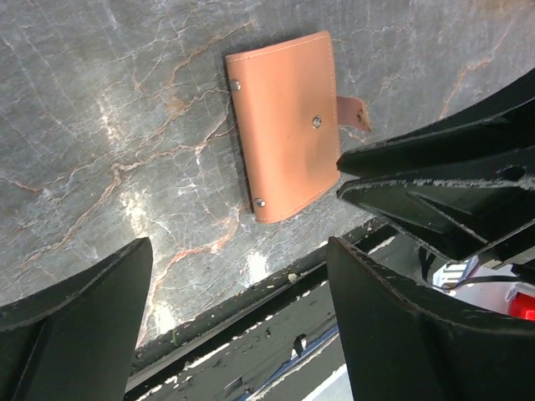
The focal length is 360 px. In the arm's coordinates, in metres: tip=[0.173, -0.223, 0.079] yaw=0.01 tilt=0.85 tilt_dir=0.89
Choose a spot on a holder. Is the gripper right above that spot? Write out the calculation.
Holder: at (288, 125)
Where the gripper would land: (164, 207)
Offset right in the picture ≈ 0.074 m
Offset up in the picture ≈ 0.044 m
Picture right, in the arm's axes = (cos(yaw), sin(yaw)) = (cos(0.01), sin(0.01)) = (1.000, 0.010)
Picture up, in the arm's axes = (-sin(yaw), cos(yaw)) = (-0.010, 1.000)
Move = offset right × picture right + offset up × picture up = 0.074 × (1.000, 0.010) + 0.044 × (-0.010, 1.000) = (0.074, 0.045) m
Goal = tip + move = (0.173, -0.223) + (0.074, 0.045) = (0.247, -0.178) m
Length of the move = √(0.074² + 0.045²) = 0.087 m
Lined up (within 0.02 m)? 0.087 ≥ 0.02, so no
